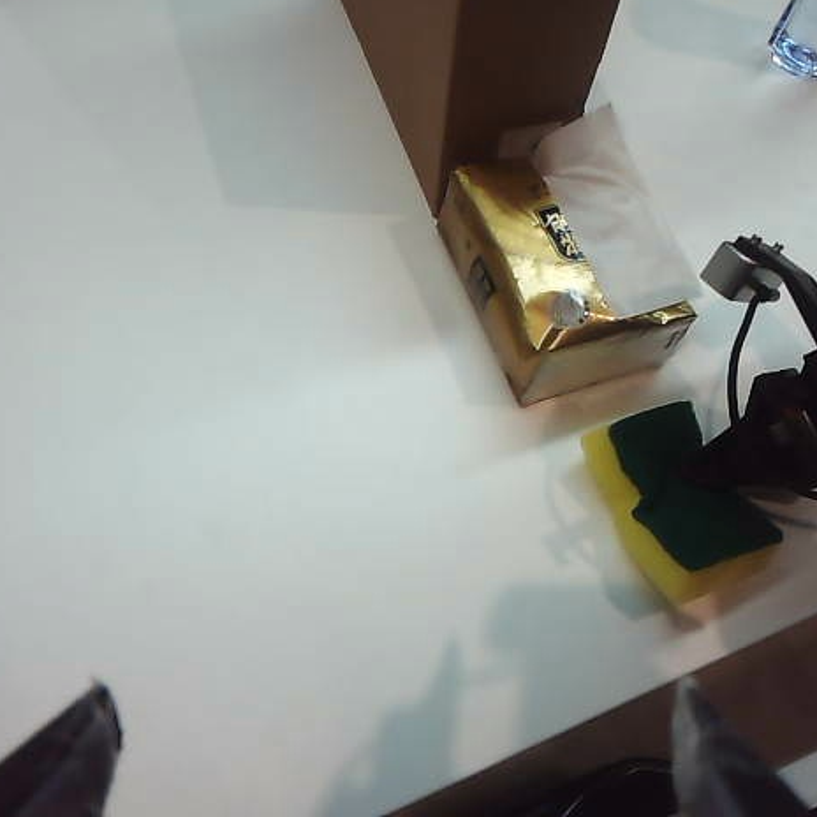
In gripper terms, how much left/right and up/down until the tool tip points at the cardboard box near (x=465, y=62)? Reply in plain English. I'd say 0.3 cm right and 2.9 cm up.
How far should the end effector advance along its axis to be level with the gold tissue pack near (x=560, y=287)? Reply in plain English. Still 34.3 cm.
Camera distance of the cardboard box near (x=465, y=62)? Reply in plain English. About 41.5 cm.
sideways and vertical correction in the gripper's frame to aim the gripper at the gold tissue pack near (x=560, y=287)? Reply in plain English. The gripper should go 5.4 cm right and 7.9 cm down.
